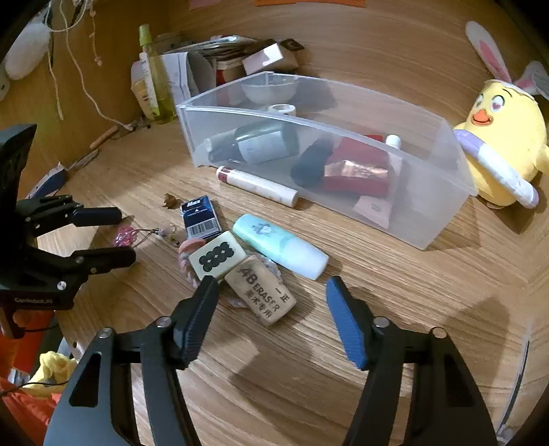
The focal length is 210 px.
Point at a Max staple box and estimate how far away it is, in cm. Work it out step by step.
Pixel: (201, 216)
Opposite edges: (184, 225), (216, 213)
Size in pixels = √((216 − 184)² + (225 − 213)²) = 34 px
Actual size ≈ 2.8 cm
Distance = focal length × actual size ÷ size in pixels = 210 × 2.8 ÷ 34 = 17.3 cm
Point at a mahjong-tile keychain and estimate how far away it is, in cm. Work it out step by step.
Pixel: (216, 256)
Opposite edges: (195, 273), (240, 243)
Size in pixels = √((240 − 195)² + (273 − 243)²) = 54 px
Actual size ≈ 3.5 cm
Distance = focal length × actual size ÷ size in pixels = 210 × 3.5 ÷ 54 = 13.6 cm
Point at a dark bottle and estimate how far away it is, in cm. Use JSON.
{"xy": [261, 142], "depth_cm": 15.9}
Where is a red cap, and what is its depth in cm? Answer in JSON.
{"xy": [222, 173], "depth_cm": 19.5}
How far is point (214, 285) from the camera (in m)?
0.106
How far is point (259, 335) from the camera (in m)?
0.115
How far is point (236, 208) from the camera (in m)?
0.182
